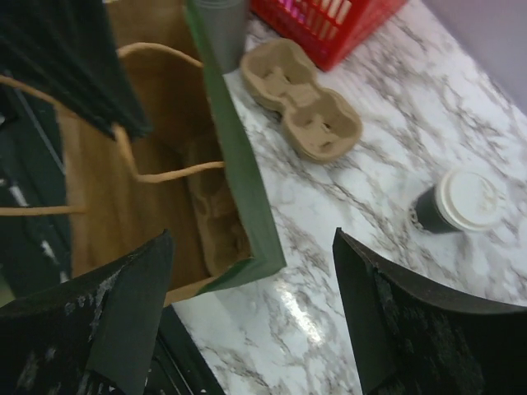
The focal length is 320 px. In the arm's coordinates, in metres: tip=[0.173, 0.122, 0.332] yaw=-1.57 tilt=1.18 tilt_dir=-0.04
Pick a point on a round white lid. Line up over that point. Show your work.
Round white lid: at (471, 197)
Where the gripper would land: (235, 281)
Error right in the picture ≈ 0.292 m
Error up in the picture ≈ 0.096 m
Picture right, in the arm's axes = (cos(yaw), sin(yaw)) = (cos(-1.57), sin(-1.57)) = (0.001, -1.000)
Picture up, in the arm's axes = (-sin(yaw), cos(yaw)) = (1.000, 0.001)
Move = error right × picture right + error up × picture up = 0.292 × (0.001, -1.000) + 0.096 × (1.000, 0.001) = (0.096, -0.292) m
New position = tip + move = (0.173, 0.122) + (0.096, -0.292) = (0.269, -0.170) m
Length of the move = √(0.096² + (-0.292)²) = 0.307 m
Lined up already (within 0.02 m)? 0.307 ≥ 0.02, so no
